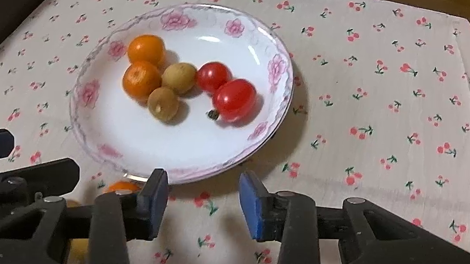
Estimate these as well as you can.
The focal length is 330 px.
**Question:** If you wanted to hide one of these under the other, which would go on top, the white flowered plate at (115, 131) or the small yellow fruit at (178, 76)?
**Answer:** The white flowered plate

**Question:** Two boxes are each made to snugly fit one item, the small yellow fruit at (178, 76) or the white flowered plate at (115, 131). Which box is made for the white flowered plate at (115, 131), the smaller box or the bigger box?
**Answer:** The bigger box

